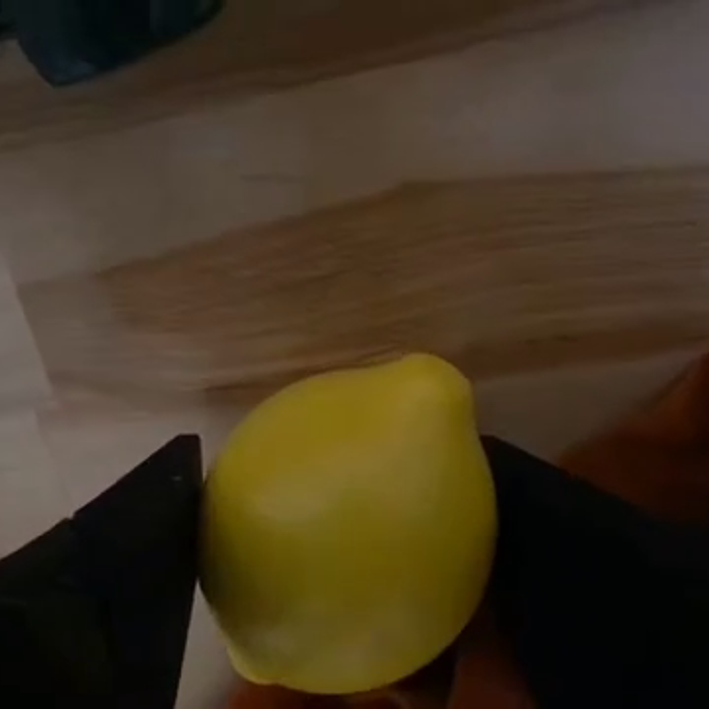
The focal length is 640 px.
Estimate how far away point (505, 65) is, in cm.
8.8
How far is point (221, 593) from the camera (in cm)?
9.0
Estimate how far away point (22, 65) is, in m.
0.094
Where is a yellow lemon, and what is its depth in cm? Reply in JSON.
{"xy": [349, 522], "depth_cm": 8.3}
